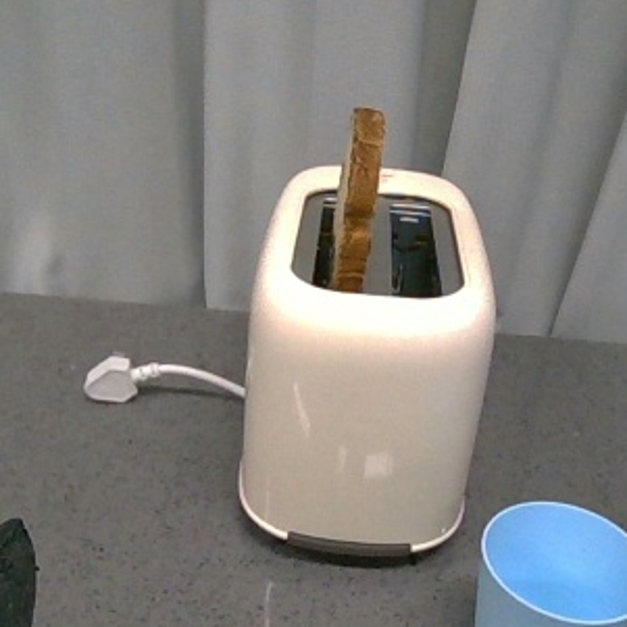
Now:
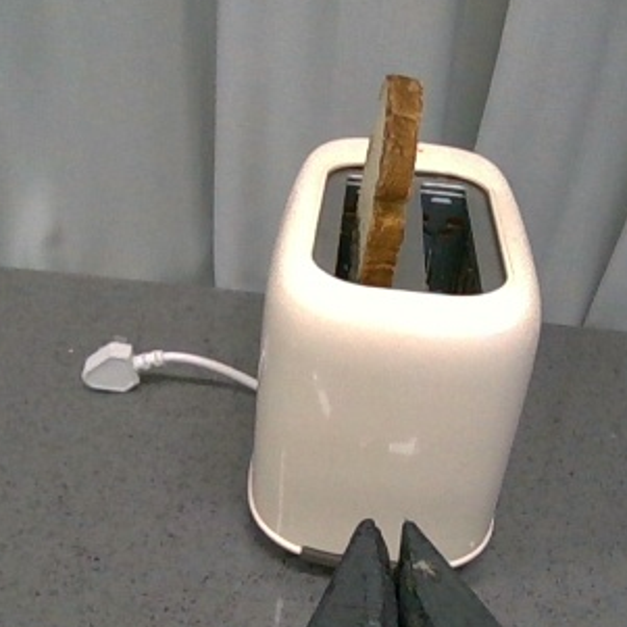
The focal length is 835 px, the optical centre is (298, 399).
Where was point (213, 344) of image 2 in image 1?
[205, 359]
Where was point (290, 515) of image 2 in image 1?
[277, 505]
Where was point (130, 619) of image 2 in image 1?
[133, 601]
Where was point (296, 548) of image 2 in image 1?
[283, 534]
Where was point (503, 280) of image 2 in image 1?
[461, 283]
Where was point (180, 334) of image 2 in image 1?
[174, 350]
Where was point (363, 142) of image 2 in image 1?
[336, 169]
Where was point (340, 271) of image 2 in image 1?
[317, 282]
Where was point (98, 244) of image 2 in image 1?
[97, 269]
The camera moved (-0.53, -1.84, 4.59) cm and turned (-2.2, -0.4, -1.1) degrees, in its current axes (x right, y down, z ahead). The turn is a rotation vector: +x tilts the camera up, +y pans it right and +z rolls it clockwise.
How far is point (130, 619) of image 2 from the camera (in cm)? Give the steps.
Match in image 1: (133, 601)
Lens distortion: small
Without the rotation = (133, 601) rotated by (2.2, 0.4, 1.1) degrees = (137, 564)
Parallax in y = 564 - 619 = -55 px
Pixels from centre = 564 - 399 = 165 px
Depth = (focal length * move down - pixels from centre * move ahead) / parallax = (835 * (-1.84) - 165 * 4.59) / (-55) = (-1536.4 - 757.35) / (-55) = -2293.75 / (-55) = 41.7 cm
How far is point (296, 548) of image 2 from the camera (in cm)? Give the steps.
Match in image 1: (283, 534)
Lens distortion: small
Without the rotation = (283, 534) rotated by (2.2, 0.4, 1.1) degrees = (287, 501)
Parallax in y = 501 - 548 = -47 px
Pixels from centre = 501 - 399 = 102 px
Depth = (focal length * move down - pixels from centre * move ahead) / parallax = (835 * (-1.84) - 102 * 4.59) / (-47) = (-1536.4 - 468.18) / (-47) = -2004.58 / (-47) = 42.7 cm
